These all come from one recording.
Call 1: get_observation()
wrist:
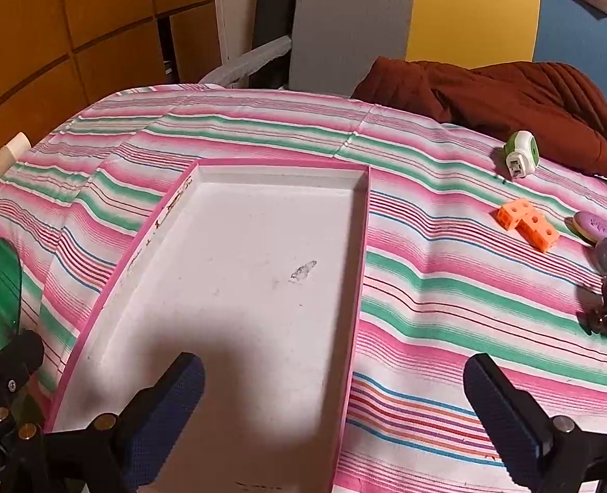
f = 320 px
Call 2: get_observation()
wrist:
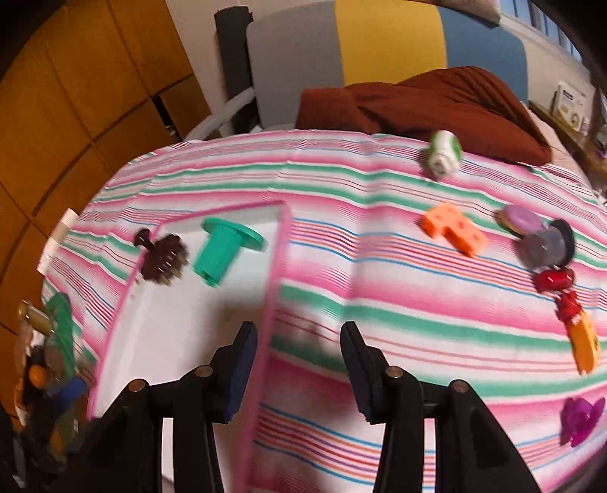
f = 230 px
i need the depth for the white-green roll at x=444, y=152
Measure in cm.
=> 22.0
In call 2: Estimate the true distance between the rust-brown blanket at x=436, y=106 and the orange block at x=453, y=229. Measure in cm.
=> 27.6
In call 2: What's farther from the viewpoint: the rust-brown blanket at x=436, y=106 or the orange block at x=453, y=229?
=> rust-brown blanket
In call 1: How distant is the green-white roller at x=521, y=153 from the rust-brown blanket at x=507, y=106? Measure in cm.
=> 14.5
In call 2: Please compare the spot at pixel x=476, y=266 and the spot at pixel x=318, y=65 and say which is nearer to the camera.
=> spot at pixel x=476, y=266
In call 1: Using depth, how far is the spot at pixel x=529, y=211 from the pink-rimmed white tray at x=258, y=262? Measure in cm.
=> 26.9
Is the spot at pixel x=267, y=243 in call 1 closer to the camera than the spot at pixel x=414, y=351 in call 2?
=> no
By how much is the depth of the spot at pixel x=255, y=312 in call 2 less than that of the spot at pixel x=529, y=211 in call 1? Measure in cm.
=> 6.3
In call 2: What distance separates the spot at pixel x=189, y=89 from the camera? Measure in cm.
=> 93.8
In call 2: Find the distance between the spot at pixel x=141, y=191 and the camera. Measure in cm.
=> 41.0
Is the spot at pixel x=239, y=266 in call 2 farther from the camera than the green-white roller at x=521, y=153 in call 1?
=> no
